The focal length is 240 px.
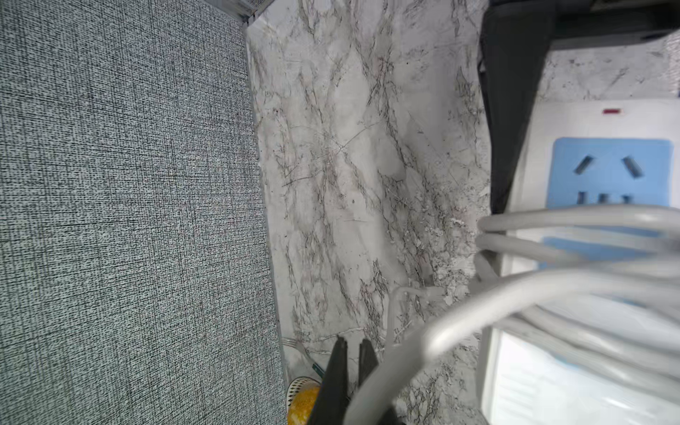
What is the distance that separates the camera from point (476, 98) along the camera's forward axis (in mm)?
325

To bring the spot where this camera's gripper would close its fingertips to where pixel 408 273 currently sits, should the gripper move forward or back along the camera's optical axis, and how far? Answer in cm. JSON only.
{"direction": "forward", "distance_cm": 30.7}

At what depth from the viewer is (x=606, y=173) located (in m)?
0.084

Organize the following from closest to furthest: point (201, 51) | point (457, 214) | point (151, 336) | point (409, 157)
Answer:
point (457, 214) → point (409, 157) → point (151, 336) → point (201, 51)

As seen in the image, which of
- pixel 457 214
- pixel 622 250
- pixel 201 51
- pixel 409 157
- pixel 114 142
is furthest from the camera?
pixel 201 51

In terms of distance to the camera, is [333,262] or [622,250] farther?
[333,262]

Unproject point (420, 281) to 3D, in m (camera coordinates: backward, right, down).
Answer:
(-0.391, 0.119, 0.100)

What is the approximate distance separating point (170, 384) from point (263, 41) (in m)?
0.720

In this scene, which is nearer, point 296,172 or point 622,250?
point 622,250

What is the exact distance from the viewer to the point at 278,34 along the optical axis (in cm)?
52.9

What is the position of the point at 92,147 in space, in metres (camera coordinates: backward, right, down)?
(-0.402, -0.431, -0.109)

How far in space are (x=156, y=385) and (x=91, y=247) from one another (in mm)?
267

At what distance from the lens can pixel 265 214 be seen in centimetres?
63.3

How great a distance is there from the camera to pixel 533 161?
95mm

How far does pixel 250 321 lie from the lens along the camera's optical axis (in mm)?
601

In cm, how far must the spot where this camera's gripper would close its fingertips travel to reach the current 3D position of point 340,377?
2.3

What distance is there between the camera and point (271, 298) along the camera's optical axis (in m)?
0.635

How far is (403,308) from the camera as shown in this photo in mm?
411

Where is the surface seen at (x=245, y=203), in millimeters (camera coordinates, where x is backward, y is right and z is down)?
(-605, -260, -31)

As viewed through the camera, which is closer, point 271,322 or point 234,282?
point 234,282

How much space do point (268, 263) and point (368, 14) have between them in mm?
552

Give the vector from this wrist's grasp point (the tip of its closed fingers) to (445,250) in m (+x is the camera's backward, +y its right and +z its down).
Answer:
(-0.269, 0.149, -0.001)

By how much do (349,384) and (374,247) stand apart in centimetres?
27.7

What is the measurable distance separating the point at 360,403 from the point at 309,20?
59.2 centimetres

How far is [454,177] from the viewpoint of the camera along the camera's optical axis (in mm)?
350

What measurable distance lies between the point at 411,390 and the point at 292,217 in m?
0.392

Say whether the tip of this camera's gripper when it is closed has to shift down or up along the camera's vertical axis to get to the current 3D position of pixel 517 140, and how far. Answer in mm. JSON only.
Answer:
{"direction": "up", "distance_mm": 79}
